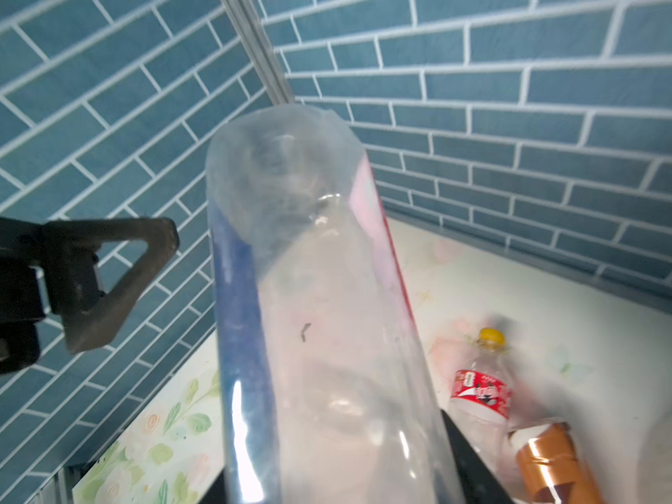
Which would the camera see as farther away: pixel x=518, y=208 or pixel x=557, y=410?
Answer:
pixel x=518, y=208
Report the depth value at pixel x=90, y=151.
Answer:
16.8 inches
Please compute the straight-line distance between pixel x=518, y=208 and pixel x=661, y=247.
Answer:
6.2 inches
